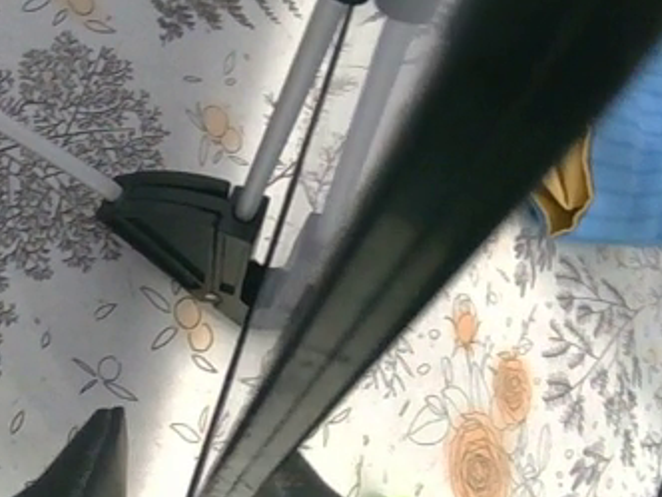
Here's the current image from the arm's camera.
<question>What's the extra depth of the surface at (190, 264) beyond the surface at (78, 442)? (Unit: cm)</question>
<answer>11.3</answer>
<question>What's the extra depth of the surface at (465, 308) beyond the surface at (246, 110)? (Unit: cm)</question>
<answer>6.9</answer>
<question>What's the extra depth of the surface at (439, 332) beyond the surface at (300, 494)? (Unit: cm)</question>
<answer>22.5</answer>
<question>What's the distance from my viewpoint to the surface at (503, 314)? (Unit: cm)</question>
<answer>36.2</answer>
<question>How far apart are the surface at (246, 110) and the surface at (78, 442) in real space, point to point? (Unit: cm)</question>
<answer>17.1</answer>
